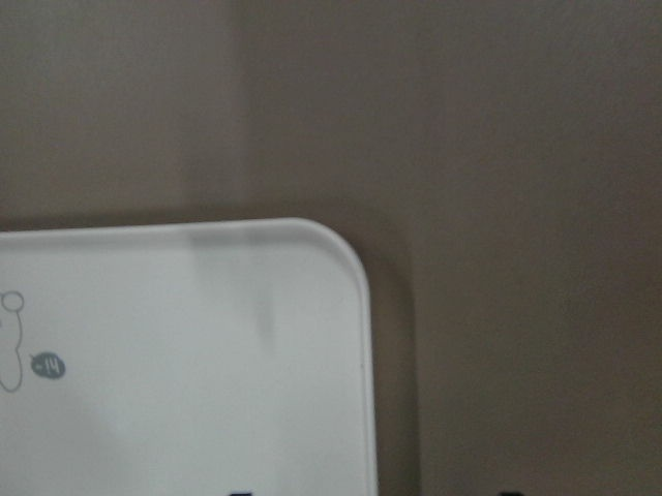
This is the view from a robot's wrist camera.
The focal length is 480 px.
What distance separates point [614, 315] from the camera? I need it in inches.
7in.
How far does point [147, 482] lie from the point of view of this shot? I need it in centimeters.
27cm.
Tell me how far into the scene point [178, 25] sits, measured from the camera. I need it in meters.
0.24m.
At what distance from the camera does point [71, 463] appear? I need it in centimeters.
29cm.
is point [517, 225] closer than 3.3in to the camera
No.
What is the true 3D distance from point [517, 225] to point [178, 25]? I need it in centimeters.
19cm.
